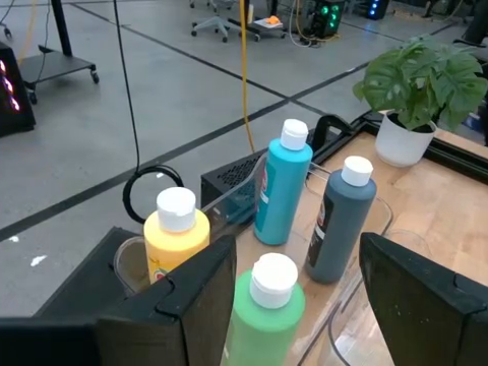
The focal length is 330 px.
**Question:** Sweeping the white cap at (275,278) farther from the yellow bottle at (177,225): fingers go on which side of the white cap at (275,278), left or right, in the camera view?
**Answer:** left

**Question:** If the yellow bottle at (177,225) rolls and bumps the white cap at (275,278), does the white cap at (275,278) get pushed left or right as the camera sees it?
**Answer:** right

